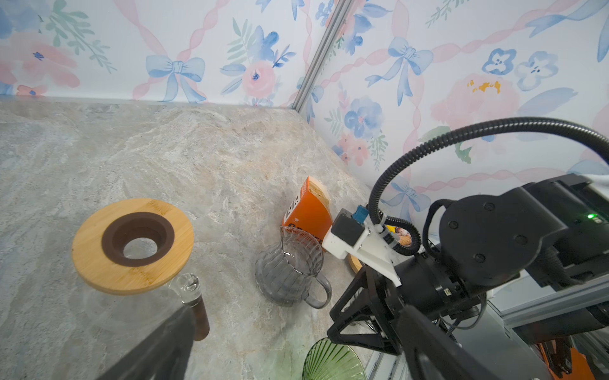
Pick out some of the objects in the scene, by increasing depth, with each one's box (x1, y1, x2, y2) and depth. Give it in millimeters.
- gray glass pitcher: [255, 226, 332, 309]; 328 mm
- orange box: [282, 176, 332, 243]; 435 mm

